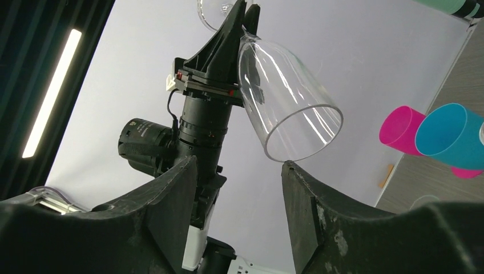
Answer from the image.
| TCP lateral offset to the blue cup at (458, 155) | Right: 11.7 inches. |
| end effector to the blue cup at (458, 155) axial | 4.5 inches. |
